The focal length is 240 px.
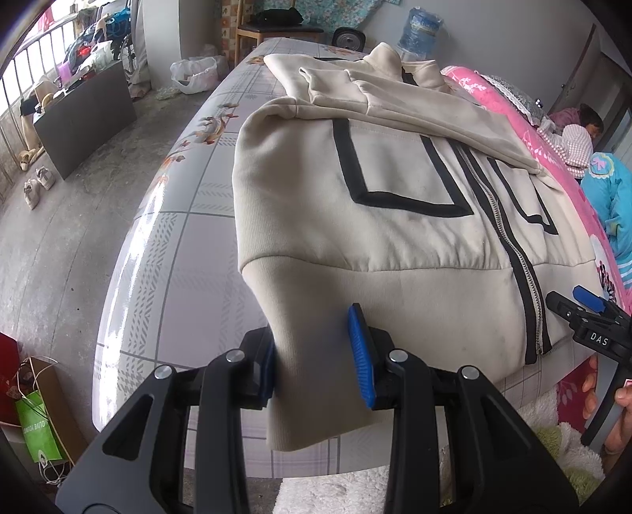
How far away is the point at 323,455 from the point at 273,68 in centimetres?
41.7

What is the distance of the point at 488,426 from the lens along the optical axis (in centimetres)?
4.1

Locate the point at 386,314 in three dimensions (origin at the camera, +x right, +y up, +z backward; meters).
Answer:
(0.039, -0.035, -0.130)

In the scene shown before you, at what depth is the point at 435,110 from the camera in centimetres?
29.5

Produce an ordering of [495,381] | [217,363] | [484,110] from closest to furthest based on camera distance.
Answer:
[217,363]
[495,381]
[484,110]

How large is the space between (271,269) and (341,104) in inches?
8.25

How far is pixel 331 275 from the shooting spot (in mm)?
133

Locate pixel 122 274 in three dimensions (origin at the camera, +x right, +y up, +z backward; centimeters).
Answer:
(-12.9, -1.5, -12.3)

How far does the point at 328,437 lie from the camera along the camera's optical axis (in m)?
0.09

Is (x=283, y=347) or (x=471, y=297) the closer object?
(x=283, y=347)

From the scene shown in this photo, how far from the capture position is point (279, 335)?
97mm

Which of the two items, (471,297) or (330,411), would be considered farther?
(471,297)

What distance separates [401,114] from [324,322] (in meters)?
0.25

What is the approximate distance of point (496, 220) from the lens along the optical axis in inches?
7.80

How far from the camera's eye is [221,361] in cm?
7.2

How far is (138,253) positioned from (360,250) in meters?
0.15

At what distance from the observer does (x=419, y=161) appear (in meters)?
0.22
